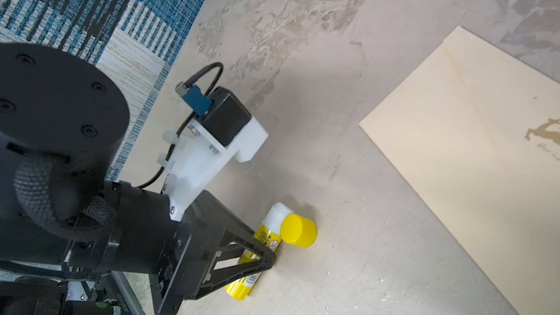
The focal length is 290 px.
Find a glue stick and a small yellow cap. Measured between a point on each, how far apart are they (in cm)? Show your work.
Glue stick: at (266, 234), depth ~ 27.9 cm
Small yellow cap: at (300, 231), depth ~ 24.5 cm
Difference across the image ~ 3.3 cm
Depth difference = 27.9 - 24.5 = 3.4 cm
Straight-line distance = sqrt(difference across the image**2 + depth difference**2) = sqrt(3.3**2 + 3.4**2) = 4.7 cm
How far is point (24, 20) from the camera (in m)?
0.487
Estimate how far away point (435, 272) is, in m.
0.196
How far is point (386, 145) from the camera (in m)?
0.247
